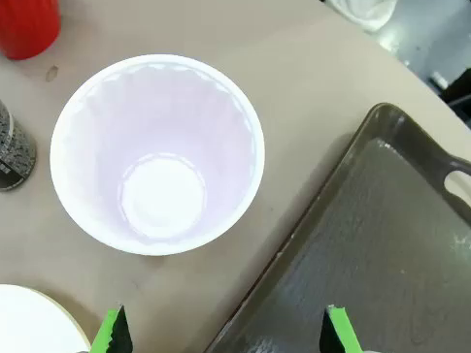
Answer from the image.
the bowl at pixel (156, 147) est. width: 9.6 cm.
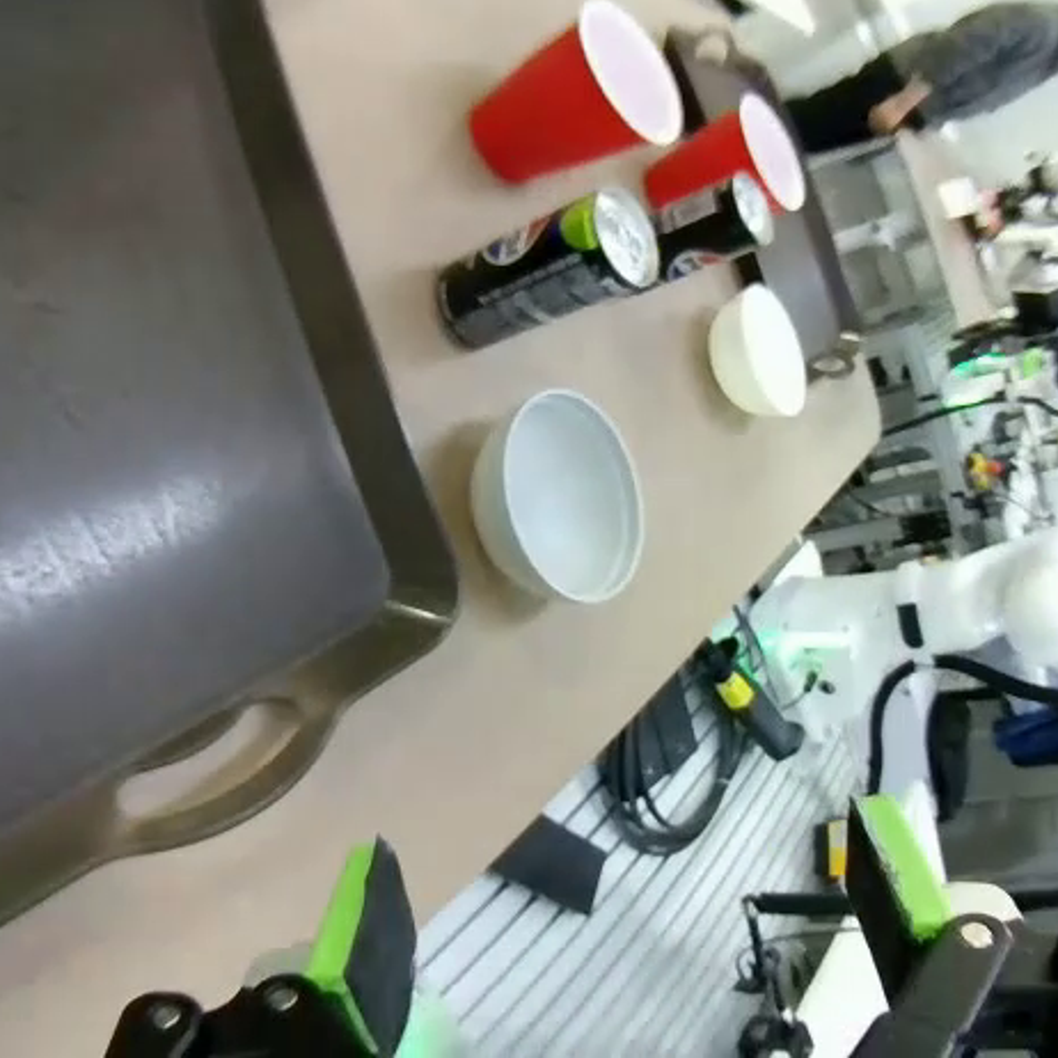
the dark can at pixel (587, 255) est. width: 4.6 cm.
